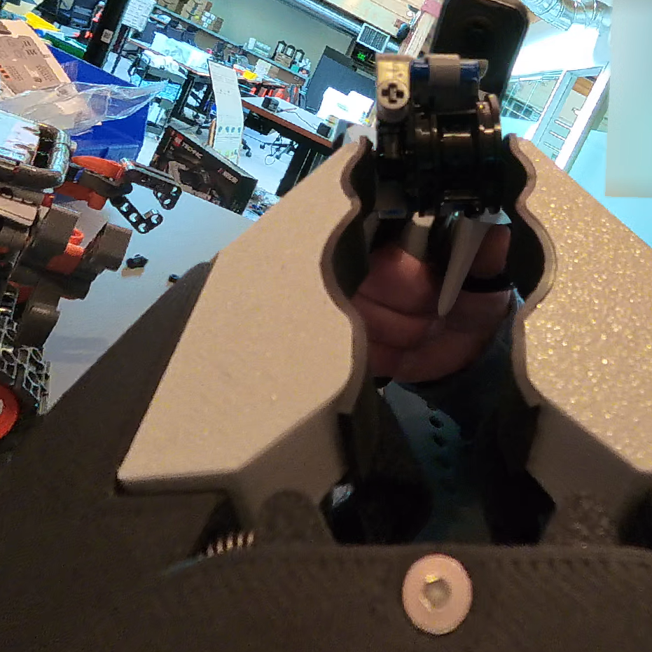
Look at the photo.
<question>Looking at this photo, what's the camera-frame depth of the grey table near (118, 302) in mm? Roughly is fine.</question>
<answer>421mm.</answer>
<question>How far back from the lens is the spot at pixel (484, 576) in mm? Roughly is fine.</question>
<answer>55mm.</answer>
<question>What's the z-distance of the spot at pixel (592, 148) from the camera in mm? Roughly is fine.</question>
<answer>3791mm.</answer>
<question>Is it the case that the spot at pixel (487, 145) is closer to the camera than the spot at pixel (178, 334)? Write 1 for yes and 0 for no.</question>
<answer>0</answer>
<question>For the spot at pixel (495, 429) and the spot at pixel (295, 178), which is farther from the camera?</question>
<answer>The spot at pixel (295, 178).</answer>
